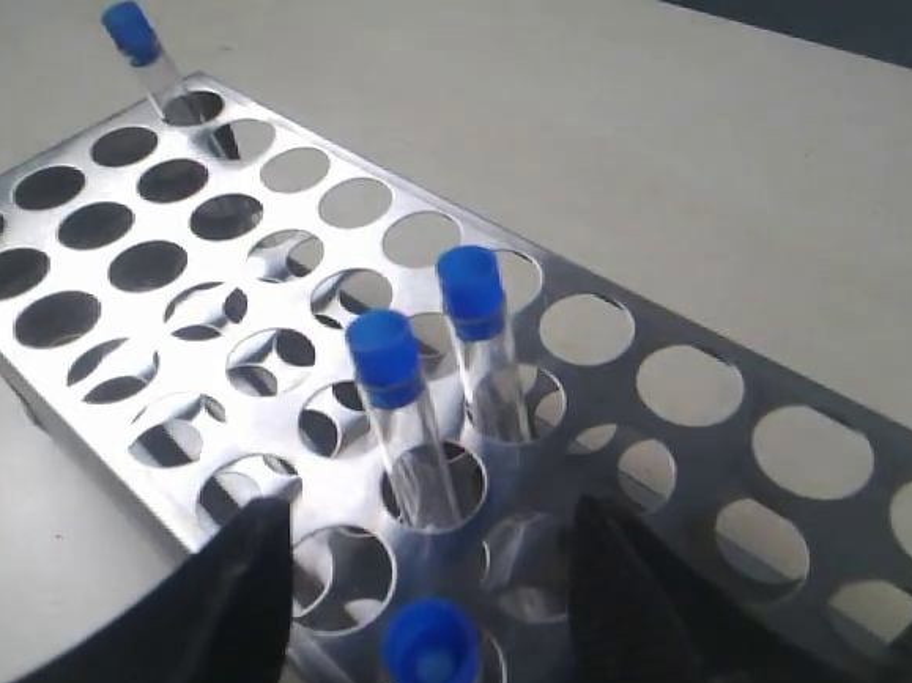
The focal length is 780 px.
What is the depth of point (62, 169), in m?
0.24
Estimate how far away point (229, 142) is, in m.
0.25
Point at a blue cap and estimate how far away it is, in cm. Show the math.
Position in the image: (430, 644)
Opposite edges: (385, 654), (479, 654)
Span in the image = 479 − 385 = 94 px
Physical span ≈ 1.5 cm
Distance from the camera = focal length × physical span / span in the image = 780 × 1.5 / 94 = 12.4 cm
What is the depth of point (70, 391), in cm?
18.3
